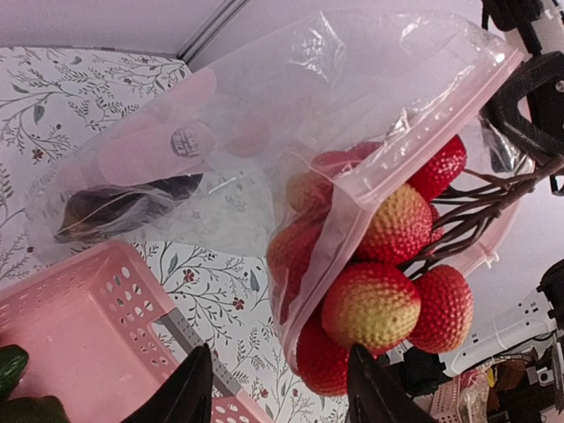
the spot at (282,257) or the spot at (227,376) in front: the spot at (282,257)
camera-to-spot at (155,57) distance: 0.50 m
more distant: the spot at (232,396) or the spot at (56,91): the spot at (56,91)
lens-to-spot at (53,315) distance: 0.18 m
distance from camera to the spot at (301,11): 0.51 m
